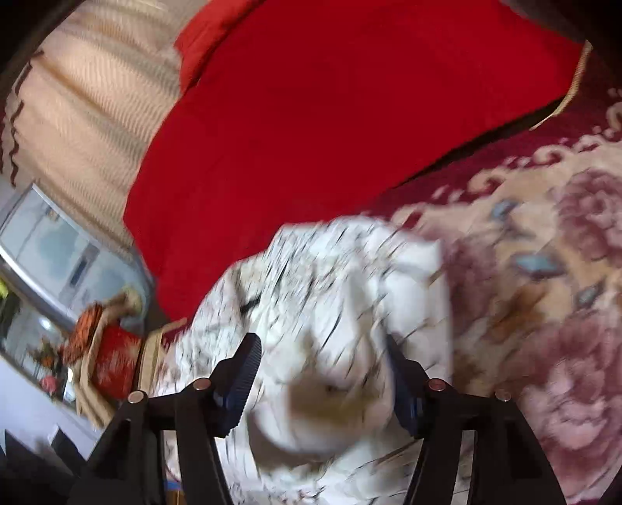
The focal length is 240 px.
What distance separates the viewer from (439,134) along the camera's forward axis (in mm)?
234

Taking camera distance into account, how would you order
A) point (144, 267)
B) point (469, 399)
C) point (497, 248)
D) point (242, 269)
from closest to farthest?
point (469, 399), point (497, 248), point (242, 269), point (144, 267)

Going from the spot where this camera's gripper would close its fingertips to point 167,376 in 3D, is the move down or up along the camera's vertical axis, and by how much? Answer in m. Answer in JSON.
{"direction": "down", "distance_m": 0.242}

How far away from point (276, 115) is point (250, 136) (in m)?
0.06

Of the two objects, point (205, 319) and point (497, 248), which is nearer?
point (497, 248)

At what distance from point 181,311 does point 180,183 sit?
0.40m

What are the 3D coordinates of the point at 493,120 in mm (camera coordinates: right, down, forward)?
(224, -190, 189)

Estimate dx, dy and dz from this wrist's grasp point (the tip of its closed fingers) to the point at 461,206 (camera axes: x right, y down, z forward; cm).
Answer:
(14.6, -10.3, 7.1)

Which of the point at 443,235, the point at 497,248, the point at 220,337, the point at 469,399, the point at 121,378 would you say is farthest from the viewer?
the point at 121,378

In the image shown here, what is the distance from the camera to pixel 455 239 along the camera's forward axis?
18.8 cm

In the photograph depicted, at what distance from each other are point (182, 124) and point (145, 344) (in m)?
0.78

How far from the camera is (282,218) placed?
1.285ft

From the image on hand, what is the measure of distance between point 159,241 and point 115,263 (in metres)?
0.72

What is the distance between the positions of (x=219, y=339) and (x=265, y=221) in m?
0.21

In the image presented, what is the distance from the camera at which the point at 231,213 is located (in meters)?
0.44

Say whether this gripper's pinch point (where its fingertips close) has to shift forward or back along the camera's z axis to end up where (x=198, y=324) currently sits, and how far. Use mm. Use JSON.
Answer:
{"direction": "forward", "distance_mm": 194}

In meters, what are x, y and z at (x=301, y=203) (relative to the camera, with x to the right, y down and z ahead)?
(-0.020, -0.108, 0.366)

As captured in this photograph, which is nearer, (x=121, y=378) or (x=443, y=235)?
(x=443, y=235)

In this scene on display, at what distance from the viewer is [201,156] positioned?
1.383 feet

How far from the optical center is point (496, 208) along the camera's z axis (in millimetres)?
168

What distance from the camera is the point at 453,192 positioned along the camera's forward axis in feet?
0.71

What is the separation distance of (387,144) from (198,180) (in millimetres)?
393

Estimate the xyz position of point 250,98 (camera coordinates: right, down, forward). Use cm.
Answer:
(-11.2, -30.5, 32.8)

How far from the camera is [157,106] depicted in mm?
540

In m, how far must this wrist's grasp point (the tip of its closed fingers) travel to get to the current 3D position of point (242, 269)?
0.30

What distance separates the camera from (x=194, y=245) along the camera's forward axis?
0.52 meters

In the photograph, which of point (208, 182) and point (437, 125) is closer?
point (437, 125)
